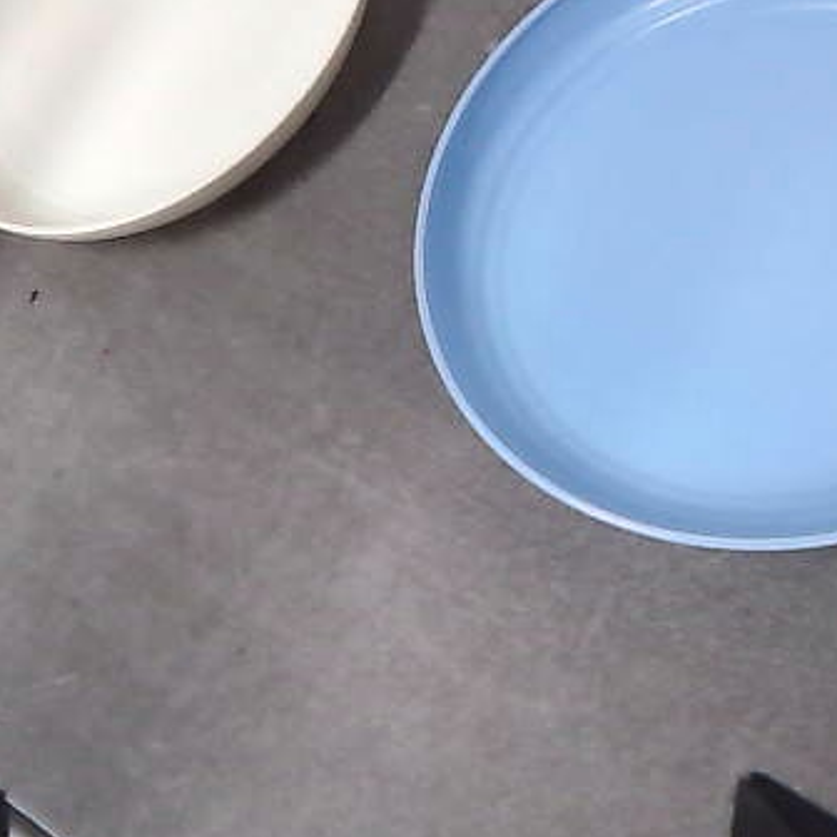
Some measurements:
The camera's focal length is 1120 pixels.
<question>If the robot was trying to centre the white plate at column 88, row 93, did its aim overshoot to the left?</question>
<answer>No</answer>
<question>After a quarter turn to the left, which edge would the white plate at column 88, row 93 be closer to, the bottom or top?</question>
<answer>Bottom</answer>
